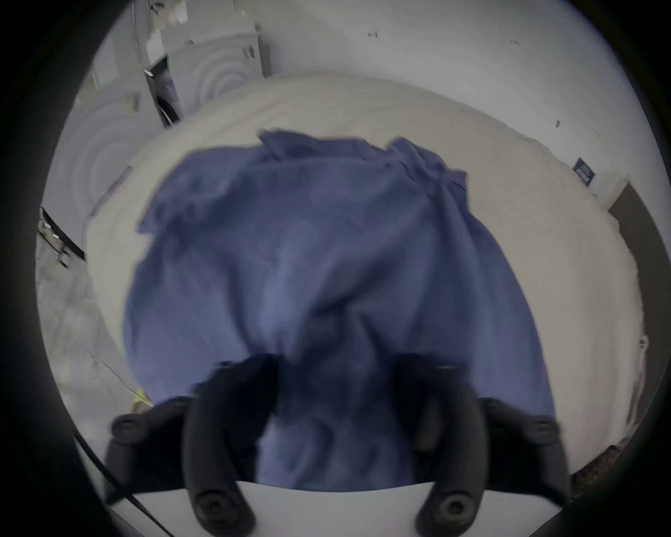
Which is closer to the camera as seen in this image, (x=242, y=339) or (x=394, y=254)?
(x=242, y=339)

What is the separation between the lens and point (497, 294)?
0.150 metres

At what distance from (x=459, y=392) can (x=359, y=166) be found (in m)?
0.210

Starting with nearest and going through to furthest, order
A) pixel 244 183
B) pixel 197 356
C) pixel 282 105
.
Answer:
pixel 197 356
pixel 244 183
pixel 282 105

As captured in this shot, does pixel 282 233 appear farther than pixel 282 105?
No

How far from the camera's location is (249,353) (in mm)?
132

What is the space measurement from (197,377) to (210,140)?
37.8 centimetres

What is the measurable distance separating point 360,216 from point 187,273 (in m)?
0.173

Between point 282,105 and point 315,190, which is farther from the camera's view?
point 282,105

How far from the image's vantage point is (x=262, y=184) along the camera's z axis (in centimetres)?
18.3

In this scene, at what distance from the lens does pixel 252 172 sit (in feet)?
0.597

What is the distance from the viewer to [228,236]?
0.558ft

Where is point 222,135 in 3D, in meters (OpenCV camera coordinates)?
(-0.210, -0.247, 0.271)

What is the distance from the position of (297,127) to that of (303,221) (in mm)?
203

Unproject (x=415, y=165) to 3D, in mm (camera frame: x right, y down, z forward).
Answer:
(98, -129, 212)

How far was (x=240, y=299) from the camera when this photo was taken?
0.150 meters

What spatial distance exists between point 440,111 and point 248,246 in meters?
0.540

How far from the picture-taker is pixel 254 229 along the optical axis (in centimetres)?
17.2

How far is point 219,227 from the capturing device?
0.172 m

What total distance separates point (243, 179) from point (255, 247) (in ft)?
0.264

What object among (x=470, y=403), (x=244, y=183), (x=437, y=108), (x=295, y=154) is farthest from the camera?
(x=437, y=108)

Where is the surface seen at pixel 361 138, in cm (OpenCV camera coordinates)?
(3.5, -18.1, 23.6)

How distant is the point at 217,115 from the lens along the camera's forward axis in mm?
363
